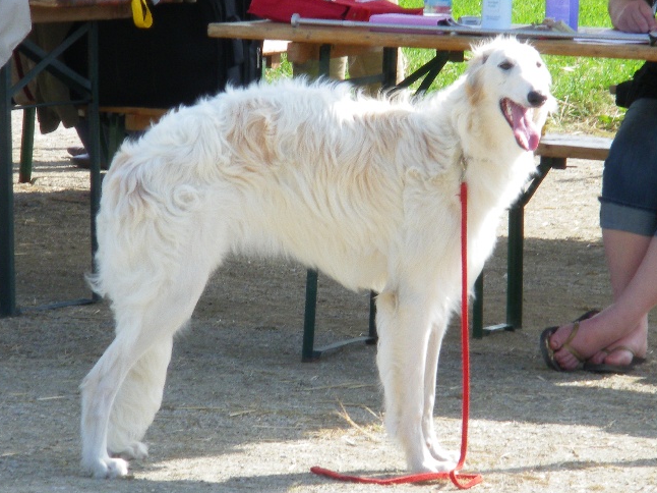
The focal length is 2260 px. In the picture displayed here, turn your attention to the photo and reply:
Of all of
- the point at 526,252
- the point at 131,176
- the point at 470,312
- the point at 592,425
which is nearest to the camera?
the point at 131,176

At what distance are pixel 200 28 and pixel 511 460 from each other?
4639 mm

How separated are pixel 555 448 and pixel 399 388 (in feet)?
2.77

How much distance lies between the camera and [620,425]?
8.38 meters

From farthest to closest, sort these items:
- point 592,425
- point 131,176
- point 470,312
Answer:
point 470,312
point 592,425
point 131,176

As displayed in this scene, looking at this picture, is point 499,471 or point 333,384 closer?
point 499,471

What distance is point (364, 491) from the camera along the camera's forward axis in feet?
22.8

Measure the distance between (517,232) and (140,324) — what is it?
399 centimetres

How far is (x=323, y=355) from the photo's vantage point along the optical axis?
1018 cm

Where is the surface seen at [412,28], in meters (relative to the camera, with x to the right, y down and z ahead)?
(0.33, -0.86, 8.92)

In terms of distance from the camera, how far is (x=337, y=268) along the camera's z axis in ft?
24.9

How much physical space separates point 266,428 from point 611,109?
13997 mm

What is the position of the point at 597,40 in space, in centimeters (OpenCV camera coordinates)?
(102, -78, 858)

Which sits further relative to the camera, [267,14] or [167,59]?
[167,59]

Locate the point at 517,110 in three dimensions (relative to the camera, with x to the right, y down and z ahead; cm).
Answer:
(58, -42, 693)

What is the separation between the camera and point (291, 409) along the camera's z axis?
8644mm

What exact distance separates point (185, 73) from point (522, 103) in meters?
5.12

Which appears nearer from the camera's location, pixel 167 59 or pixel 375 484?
pixel 375 484

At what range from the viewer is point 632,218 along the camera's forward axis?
9.41 metres

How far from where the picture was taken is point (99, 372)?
708cm

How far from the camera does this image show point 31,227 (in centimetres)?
1488

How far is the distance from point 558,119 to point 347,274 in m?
13.9

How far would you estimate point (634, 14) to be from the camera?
9438 mm
